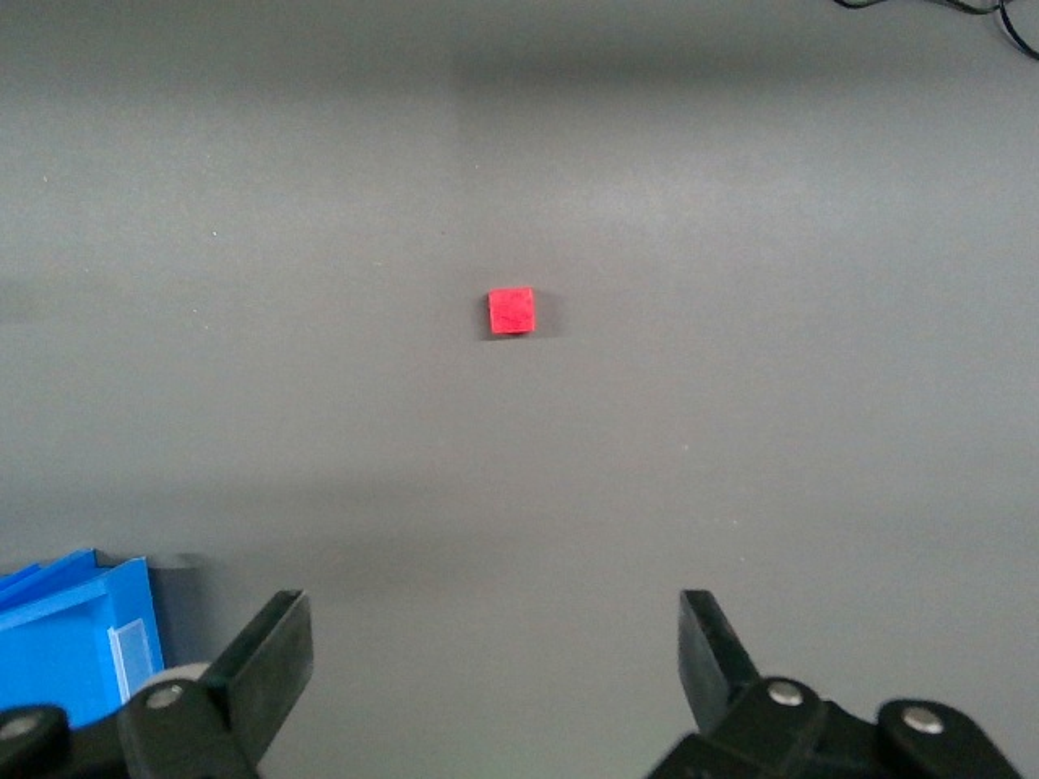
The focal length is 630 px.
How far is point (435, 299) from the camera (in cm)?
55.0
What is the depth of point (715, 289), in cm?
55.0
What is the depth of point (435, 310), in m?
0.552
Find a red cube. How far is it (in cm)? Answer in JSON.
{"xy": [510, 307], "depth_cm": 52.4}
